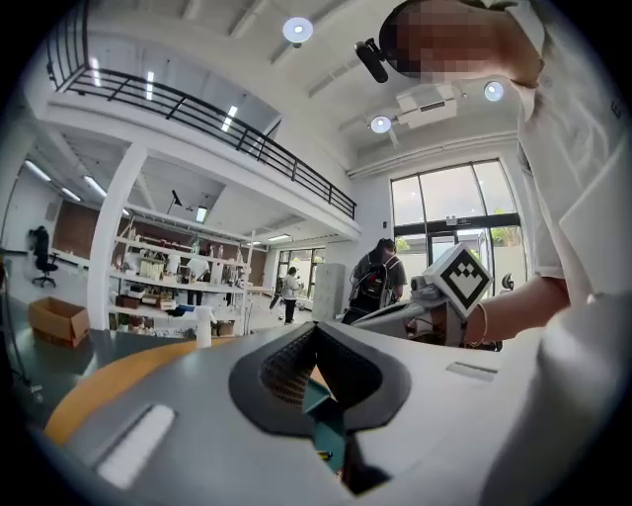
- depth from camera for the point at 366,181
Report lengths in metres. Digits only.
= 4.86
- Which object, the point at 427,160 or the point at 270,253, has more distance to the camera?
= point at 270,253
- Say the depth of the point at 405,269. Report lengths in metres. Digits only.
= 3.77
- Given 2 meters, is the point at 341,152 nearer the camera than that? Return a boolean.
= False
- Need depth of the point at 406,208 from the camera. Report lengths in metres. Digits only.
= 4.03
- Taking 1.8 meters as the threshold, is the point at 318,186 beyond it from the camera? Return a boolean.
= True
